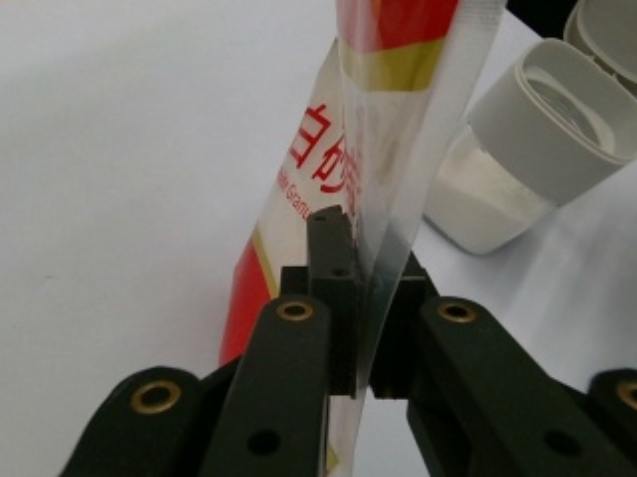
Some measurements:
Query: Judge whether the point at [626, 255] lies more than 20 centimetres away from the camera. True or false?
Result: True
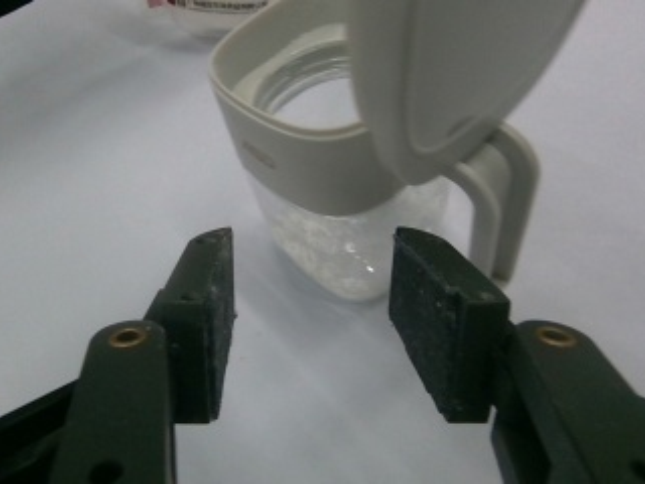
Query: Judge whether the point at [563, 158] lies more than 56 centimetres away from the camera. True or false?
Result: False
